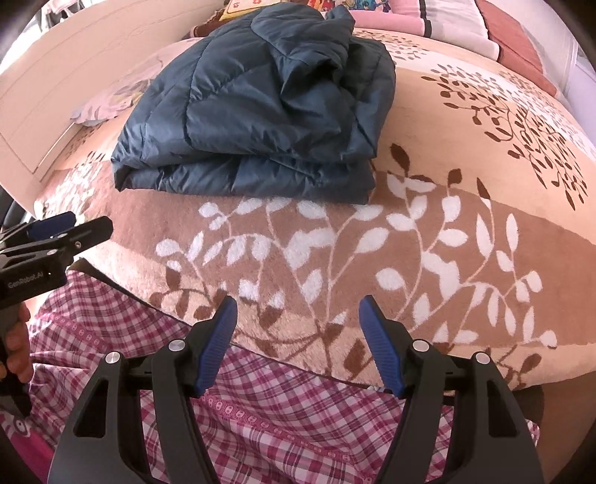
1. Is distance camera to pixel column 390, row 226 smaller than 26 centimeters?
yep
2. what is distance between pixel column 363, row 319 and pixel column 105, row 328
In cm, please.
approximately 27.4 centimeters
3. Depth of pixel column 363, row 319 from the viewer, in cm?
approximately 11.1 centimeters
